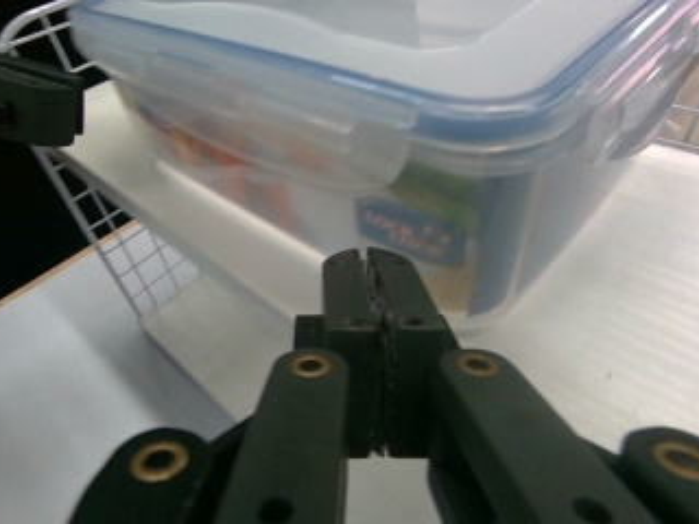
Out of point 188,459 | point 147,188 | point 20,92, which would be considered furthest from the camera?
point 147,188

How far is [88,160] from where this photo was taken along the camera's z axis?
0.224 metres

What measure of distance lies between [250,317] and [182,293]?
7.6 cm

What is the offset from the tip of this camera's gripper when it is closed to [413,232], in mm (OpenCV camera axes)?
(12, -13, -2)

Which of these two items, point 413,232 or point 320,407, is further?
point 413,232

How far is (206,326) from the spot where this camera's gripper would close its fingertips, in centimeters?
30.7

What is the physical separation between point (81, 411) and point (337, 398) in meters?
0.378

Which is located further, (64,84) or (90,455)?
(90,455)

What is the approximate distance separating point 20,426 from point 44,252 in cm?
49.2

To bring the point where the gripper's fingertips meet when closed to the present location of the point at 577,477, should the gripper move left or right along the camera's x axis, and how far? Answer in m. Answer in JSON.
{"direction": "right", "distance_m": 0.022}

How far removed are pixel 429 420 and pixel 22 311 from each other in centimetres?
49.8

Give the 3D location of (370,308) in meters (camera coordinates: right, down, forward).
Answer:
(0.004, 0.008, 0.085)

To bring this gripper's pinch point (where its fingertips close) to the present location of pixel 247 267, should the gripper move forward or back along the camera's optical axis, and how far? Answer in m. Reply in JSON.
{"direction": "forward", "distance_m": 0.040}

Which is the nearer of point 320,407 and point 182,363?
point 320,407

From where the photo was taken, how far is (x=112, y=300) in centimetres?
44.4

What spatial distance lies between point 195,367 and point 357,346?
12.38 inches

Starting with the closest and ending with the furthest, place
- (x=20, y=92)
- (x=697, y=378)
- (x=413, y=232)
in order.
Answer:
(x=413, y=232) < (x=20, y=92) < (x=697, y=378)

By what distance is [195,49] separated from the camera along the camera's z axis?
0.125 m

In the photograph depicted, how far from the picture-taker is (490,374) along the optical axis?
0.070 metres

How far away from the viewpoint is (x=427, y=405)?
7.7 centimetres

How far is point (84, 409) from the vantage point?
36.2 cm

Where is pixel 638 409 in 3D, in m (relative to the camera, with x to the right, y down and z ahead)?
(0.183, 0.094, 0.310)

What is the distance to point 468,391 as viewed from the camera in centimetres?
6.5

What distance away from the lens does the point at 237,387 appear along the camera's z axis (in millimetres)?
346

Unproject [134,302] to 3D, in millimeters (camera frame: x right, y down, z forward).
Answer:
(-188, 35, 403)

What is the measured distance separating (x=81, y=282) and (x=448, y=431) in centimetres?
49.1

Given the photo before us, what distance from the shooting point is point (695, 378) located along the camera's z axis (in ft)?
1.063
